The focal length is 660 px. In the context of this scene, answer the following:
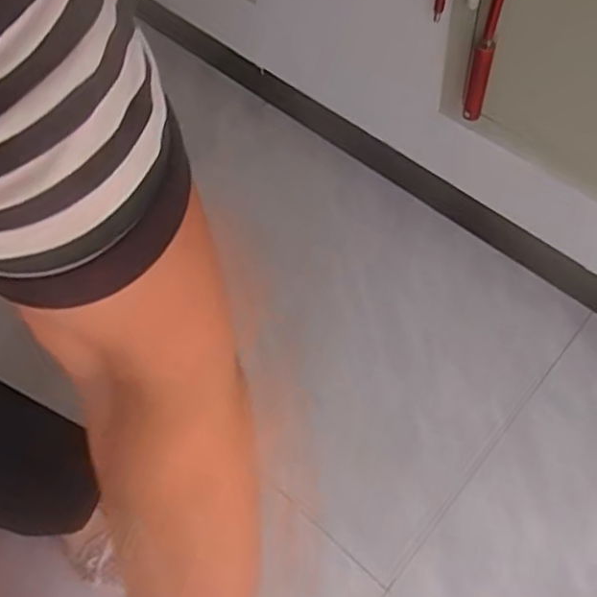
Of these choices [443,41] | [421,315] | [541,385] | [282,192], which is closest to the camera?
[443,41]

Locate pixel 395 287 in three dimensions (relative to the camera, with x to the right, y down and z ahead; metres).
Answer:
(0.184, -0.023, 1.210)

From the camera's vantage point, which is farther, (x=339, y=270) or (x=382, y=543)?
(x=339, y=270)

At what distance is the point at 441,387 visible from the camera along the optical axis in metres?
1.099

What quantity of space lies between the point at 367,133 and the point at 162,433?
1.045 m

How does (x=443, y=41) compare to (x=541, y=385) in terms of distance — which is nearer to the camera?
(x=443, y=41)

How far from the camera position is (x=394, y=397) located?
3.641 ft

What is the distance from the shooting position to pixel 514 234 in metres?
1.119

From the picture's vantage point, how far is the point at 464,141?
1.065m

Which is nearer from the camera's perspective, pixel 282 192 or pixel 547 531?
pixel 547 531

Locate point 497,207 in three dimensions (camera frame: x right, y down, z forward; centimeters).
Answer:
(34.8, -15.9, 110.9)

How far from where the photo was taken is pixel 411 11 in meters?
0.943

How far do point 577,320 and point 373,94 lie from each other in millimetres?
536

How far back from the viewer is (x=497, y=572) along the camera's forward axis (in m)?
0.950

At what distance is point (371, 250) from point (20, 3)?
110.7cm

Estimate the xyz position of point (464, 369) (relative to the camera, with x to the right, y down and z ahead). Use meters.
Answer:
(0.283, 0.117, 1.101)

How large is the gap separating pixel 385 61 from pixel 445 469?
2.211 ft

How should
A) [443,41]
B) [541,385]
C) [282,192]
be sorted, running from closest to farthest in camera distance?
[443,41], [541,385], [282,192]

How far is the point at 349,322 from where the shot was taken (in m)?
1.210

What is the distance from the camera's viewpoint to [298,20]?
3.905ft

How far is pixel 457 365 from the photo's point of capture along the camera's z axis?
1108 millimetres

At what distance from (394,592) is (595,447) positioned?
1.240 ft

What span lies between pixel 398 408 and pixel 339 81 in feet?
1.998
